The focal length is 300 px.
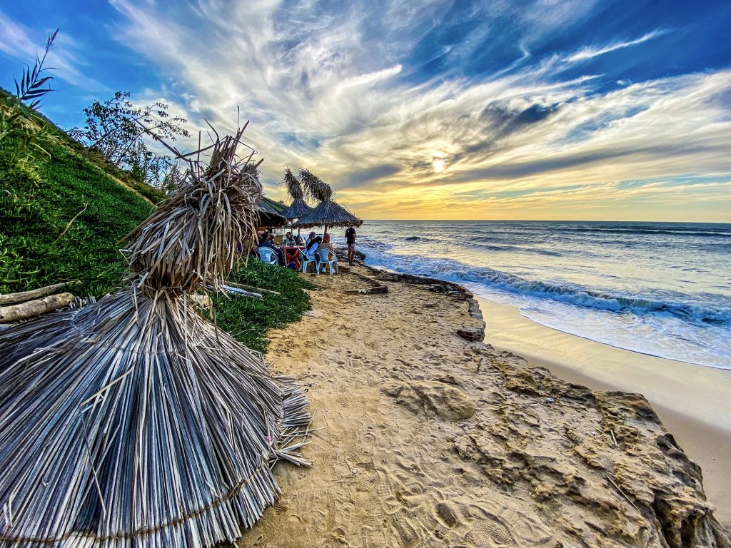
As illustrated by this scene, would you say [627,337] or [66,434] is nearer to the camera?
[66,434]

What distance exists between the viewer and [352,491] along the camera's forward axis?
2.14 meters

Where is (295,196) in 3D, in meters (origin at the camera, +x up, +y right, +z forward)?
(4.32, -3.88, 16.56)

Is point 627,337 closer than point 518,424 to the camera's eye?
No

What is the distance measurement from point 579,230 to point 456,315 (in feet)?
165

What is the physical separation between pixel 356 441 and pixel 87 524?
1.80 m

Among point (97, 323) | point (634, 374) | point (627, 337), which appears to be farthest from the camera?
point (627, 337)

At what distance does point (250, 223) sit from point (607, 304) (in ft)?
35.1

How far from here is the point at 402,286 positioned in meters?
9.88

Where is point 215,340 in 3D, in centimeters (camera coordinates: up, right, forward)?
(-45, -102, 202)

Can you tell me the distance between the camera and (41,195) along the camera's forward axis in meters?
4.08

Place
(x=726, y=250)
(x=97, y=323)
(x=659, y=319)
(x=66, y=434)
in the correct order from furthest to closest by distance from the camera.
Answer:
(x=726, y=250), (x=659, y=319), (x=97, y=323), (x=66, y=434)

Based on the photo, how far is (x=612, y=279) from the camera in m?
12.5

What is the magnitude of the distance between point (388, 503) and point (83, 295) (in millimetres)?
3191

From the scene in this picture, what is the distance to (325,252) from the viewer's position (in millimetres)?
10773

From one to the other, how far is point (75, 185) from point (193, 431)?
21.0 ft

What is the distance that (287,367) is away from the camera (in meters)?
3.70

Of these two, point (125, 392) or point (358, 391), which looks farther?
point (358, 391)

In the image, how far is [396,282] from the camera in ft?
34.7

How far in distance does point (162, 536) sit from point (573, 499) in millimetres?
2602

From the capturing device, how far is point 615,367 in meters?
5.09

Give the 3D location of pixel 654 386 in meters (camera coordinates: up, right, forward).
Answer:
(-1.71, 4.40, 4.52)

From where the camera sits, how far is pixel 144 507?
135cm
